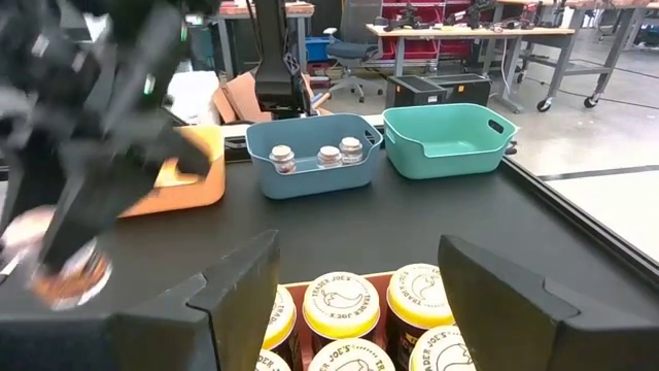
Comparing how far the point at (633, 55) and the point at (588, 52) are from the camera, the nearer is the point at (588, 52).
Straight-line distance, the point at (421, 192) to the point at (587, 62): four hundred twenty-two centimetres.
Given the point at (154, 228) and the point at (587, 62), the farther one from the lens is the point at (587, 62).
